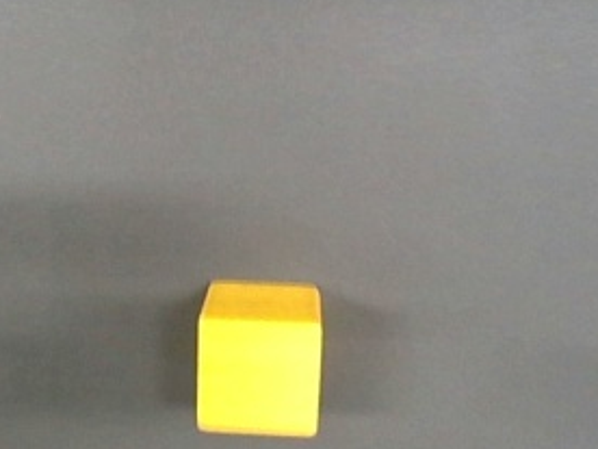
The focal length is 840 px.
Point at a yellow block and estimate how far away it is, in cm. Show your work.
Pixel: (256, 328)
Edges: (256, 433), (262, 283)
Apparent size = √((262 − 256)² + (433 − 283)²) = 150 px
Actual size ≈ 6.5 cm
Distance = focal length × actual size ÷ apparent size = 840 × 6.5 ÷ 150 = 36.4 cm
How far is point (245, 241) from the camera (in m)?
0.38
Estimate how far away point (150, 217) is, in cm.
38.4
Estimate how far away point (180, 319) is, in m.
0.39
